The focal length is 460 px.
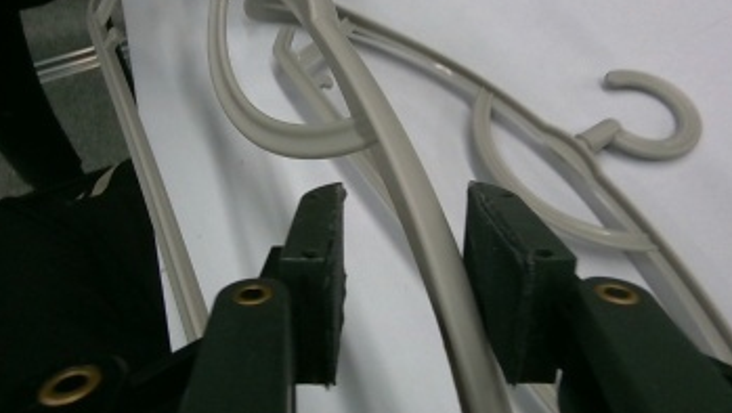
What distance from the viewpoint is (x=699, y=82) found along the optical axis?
0.882 ft

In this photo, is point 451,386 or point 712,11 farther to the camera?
point 712,11

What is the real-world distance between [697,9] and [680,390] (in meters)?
0.35

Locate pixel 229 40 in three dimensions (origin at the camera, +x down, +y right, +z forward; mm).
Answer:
(-114, -93, 308)

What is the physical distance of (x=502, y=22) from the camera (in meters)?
0.30

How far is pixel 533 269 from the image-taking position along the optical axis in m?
0.07

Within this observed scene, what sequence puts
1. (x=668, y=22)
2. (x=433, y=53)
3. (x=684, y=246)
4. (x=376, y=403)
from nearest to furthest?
(x=376, y=403) → (x=684, y=246) → (x=433, y=53) → (x=668, y=22)

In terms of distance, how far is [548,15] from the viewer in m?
0.31

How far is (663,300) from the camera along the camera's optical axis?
0.20 m

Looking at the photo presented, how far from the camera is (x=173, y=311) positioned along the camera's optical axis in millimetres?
214

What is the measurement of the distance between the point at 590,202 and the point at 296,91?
0.18 metres

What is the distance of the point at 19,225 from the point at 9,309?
2.75 inches

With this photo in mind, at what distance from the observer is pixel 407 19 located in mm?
310

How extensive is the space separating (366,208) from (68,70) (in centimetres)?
124.1

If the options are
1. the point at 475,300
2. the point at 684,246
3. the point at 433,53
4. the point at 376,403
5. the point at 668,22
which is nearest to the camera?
the point at 475,300

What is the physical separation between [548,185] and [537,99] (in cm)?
6.1

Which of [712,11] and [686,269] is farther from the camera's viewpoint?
[712,11]

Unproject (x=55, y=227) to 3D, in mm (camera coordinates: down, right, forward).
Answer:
(15, -219, 320)

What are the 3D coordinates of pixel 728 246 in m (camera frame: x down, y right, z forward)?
(0.019, 0.174, 0.217)

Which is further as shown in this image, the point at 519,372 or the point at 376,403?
the point at 376,403

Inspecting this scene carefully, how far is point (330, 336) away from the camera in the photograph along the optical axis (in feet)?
0.26

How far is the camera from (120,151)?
1.01 metres

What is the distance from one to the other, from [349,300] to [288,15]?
20.3 centimetres
